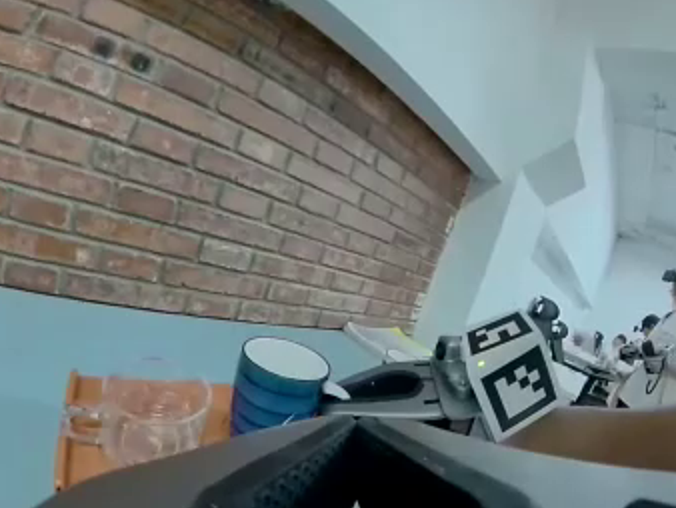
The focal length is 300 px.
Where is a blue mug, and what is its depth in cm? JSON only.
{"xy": [283, 377], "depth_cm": 20.8}
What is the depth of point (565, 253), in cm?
179.8
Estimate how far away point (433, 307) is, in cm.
109.1
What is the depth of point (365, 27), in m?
0.485
